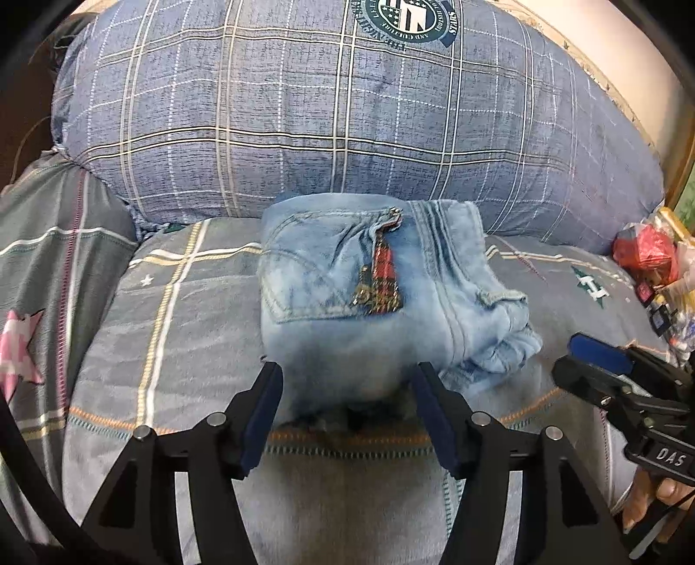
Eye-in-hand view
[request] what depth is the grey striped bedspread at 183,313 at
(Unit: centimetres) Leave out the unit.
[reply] 21.9
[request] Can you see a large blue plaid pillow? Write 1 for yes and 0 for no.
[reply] 1
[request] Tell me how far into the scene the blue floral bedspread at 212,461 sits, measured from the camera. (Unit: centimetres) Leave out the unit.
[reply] no blue floral bedspread in this image
